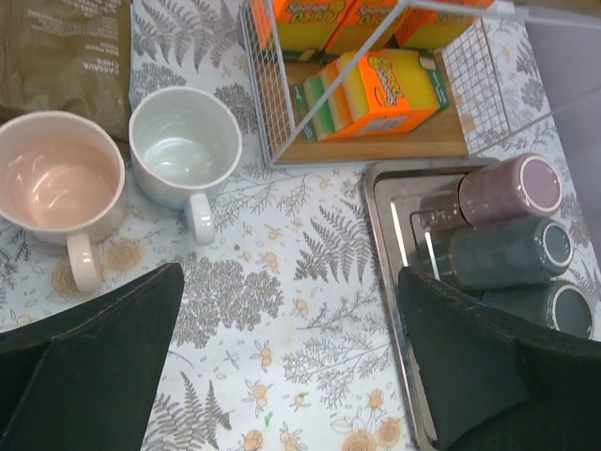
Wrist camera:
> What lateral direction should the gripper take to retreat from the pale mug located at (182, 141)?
right
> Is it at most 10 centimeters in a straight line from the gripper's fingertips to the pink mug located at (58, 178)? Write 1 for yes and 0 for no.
0
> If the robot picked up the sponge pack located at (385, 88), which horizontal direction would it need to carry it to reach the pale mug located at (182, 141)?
left
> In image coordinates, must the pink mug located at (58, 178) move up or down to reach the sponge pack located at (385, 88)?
up
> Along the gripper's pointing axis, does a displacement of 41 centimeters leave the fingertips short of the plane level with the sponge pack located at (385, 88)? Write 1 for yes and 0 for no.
0
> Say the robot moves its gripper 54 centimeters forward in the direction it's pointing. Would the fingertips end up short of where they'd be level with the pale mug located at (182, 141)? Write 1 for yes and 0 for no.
0
